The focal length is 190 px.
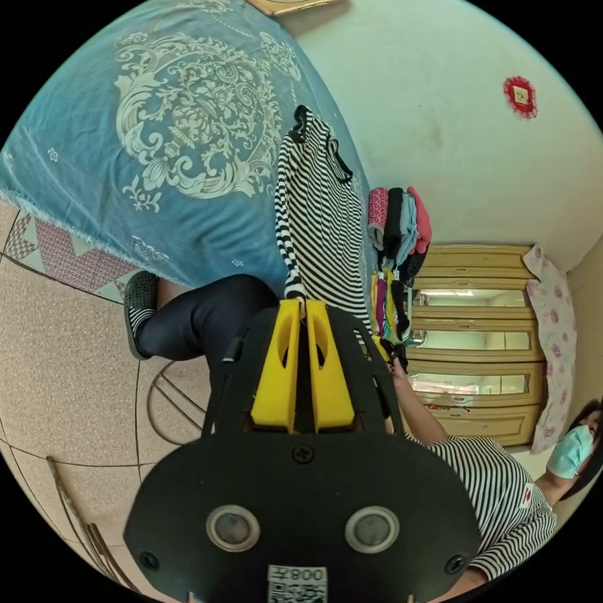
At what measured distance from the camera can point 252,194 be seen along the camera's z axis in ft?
0.82

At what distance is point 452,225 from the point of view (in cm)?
125.4

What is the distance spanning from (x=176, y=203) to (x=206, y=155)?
0.232ft

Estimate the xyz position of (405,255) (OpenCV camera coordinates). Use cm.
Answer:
(62.1, -28.0, 104.4)

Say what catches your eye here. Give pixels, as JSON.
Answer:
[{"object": "wooden cabinet", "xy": [476, 344]}, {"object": "blue bedspread", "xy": [107, 179]}]

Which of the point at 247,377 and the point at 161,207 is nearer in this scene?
the point at 247,377

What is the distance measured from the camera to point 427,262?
1502 millimetres

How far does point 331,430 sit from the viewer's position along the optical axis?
5.9 centimetres

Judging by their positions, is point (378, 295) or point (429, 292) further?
point (429, 292)

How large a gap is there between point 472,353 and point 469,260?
806 mm

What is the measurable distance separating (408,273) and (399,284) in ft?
0.94

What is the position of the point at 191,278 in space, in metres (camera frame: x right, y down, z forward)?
(-0.230, -0.049, 0.365)

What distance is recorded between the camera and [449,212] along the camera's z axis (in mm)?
1140

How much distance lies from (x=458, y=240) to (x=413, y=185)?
2.729ft

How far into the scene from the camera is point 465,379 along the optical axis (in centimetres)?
112.5

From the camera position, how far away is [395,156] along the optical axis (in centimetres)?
86.0

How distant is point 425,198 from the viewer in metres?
1.10

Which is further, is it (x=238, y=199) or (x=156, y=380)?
(x=156, y=380)
